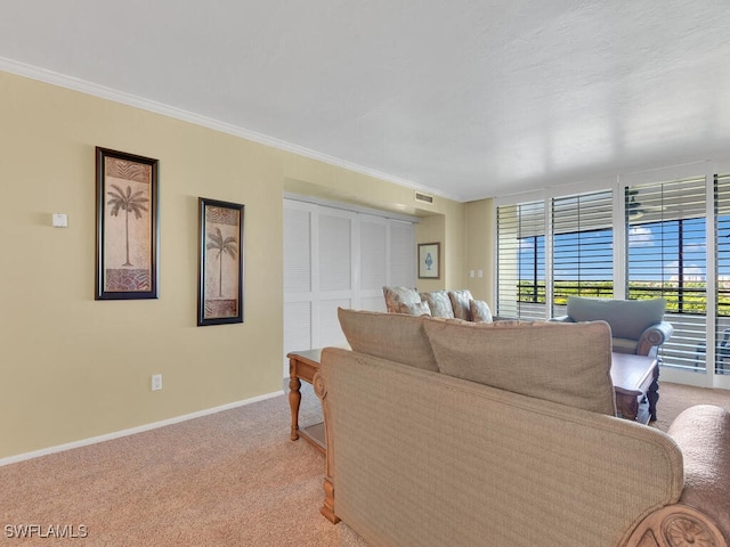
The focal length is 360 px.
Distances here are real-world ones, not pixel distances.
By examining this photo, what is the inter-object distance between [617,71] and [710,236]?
2.72 metres

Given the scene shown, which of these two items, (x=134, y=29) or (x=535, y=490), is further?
(x=134, y=29)

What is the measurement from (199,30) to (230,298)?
6.37 ft

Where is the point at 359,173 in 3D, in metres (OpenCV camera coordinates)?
(-0.06, -1.18, 4.29)

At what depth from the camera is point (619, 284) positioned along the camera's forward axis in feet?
14.3

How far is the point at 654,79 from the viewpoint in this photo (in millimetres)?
2311

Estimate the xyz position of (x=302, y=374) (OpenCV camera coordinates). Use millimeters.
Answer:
(-414, 673, 2424)

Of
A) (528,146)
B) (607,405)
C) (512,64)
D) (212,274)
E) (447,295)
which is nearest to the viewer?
(607,405)

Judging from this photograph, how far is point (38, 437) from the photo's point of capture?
2.27 meters

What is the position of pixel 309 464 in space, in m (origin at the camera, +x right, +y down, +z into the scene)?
(-0.33, 1.13, 2.16)

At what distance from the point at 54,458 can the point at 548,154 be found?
15.5ft

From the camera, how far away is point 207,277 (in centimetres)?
298

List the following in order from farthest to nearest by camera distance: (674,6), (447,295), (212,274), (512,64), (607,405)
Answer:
(447,295) > (212,274) > (512,64) > (674,6) > (607,405)

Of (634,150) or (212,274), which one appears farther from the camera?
(634,150)

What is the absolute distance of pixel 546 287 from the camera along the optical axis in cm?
504

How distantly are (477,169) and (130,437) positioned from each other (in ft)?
13.8

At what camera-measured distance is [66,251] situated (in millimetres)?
2363

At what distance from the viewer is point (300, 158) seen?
367cm

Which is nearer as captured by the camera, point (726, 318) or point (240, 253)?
point (240, 253)

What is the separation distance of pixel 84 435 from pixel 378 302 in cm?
368

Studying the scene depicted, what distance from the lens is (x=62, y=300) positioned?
235 cm

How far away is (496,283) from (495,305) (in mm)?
351

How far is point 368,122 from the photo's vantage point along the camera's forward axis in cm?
302
